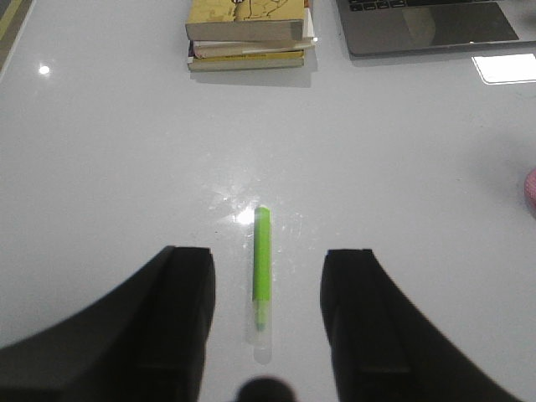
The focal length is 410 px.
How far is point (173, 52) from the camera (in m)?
0.576
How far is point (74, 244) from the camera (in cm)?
41.2
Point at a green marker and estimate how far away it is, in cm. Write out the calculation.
Position in the image: (261, 232)
Endpoints: (262, 206), (262, 345)
Span in the image = 345 - 206 = 139 px
Physical span ≈ 12.8 cm
Depth = focal length × physical span / span in the image = 410 × 12.8 / 139 = 37.8 cm
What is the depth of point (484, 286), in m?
0.369
